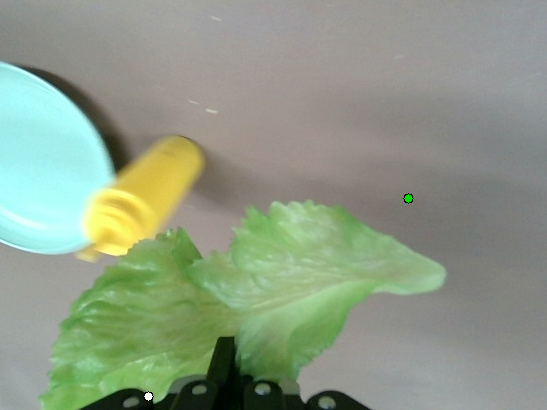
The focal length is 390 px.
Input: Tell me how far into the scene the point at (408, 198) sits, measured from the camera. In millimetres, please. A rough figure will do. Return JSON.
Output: {"result_mm": 382}
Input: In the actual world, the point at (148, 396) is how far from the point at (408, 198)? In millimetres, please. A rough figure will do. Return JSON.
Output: {"result_mm": 326}
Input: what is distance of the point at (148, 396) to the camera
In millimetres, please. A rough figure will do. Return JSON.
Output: {"result_mm": 111}
